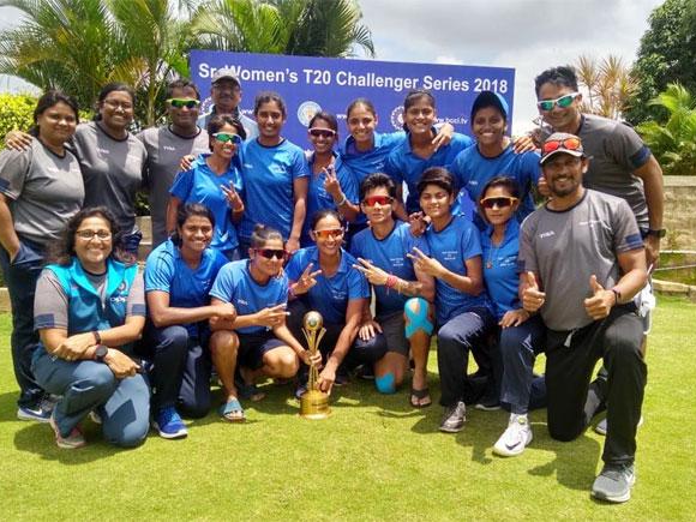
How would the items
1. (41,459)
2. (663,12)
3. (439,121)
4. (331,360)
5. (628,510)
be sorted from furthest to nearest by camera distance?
(663,12), (439,121), (331,360), (41,459), (628,510)

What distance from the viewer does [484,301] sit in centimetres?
439

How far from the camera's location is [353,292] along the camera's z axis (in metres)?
4.65

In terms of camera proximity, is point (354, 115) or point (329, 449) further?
point (354, 115)

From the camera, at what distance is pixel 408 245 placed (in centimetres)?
463

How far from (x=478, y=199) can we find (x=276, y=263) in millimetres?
1596

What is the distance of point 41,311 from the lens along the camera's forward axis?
3575mm

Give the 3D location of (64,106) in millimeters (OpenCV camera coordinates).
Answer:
(-1949, -1063, 4156)

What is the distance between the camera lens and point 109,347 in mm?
3741

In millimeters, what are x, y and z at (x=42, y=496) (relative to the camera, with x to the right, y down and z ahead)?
(-1534, 1181, 3038)

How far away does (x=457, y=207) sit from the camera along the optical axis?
4.92 metres

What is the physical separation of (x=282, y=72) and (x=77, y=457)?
4.86m

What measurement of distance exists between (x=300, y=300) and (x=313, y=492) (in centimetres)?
196

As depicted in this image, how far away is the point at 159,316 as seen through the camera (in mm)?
4036

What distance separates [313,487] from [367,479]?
0.30 metres

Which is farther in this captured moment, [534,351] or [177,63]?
[177,63]

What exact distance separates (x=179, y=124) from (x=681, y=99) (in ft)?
39.0

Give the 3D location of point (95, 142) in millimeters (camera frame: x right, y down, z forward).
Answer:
(-1894, -891, 4540)

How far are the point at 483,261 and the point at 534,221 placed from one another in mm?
687

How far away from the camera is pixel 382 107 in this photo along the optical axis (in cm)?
715

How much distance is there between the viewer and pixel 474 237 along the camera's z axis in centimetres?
431

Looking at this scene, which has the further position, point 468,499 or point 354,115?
point 354,115

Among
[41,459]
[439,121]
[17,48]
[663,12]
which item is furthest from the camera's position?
[663,12]
